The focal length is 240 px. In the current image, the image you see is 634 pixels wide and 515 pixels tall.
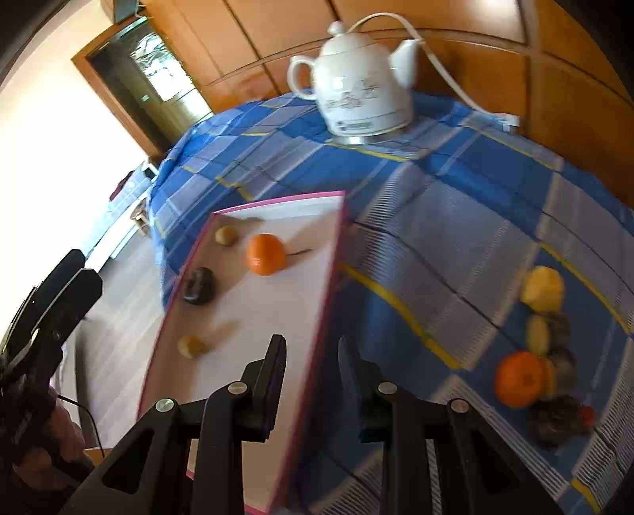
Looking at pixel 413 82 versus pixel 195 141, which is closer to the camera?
pixel 413 82

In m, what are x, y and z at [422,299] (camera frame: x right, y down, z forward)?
(0.088, 0.018, 0.180)

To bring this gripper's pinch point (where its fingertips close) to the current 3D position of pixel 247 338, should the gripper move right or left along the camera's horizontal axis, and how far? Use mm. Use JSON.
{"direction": "left", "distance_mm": 63}

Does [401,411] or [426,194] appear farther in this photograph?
[426,194]

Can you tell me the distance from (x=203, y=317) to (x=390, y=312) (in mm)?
202

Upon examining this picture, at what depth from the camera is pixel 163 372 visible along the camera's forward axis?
0.229 metres

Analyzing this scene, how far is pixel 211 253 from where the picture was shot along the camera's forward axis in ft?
0.999

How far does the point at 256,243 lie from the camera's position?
0.228m

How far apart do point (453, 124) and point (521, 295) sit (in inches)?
11.72

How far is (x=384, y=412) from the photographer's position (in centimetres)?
7.0

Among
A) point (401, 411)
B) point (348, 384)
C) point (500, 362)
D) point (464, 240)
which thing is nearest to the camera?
point (401, 411)

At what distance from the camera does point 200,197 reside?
1.318 feet

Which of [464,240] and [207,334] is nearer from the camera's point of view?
[464,240]

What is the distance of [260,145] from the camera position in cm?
42.0

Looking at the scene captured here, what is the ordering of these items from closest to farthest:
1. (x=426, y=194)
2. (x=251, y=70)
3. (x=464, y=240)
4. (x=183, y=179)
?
(x=464, y=240), (x=426, y=194), (x=183, y=179), (x=251, y=70)

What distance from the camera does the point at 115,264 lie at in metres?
1.830

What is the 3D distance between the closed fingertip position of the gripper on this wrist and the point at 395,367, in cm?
7.2

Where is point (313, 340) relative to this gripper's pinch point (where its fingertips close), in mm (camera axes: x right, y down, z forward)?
(0, 8, 37)

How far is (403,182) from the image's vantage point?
0.778 ft

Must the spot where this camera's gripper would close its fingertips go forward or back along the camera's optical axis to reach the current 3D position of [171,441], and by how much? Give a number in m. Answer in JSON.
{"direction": "back", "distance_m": 0.079}

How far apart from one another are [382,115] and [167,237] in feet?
1.329

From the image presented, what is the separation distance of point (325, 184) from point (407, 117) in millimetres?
176

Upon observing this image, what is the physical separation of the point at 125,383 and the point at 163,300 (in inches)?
50.56

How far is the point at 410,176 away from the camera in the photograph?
0.788ft

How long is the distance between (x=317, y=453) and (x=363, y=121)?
38.7 cm

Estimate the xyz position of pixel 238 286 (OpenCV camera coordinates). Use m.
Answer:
(-0.081, 0.011, 0.260)

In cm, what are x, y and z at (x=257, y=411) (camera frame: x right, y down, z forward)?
(-1.8, 4.4, 6.9)
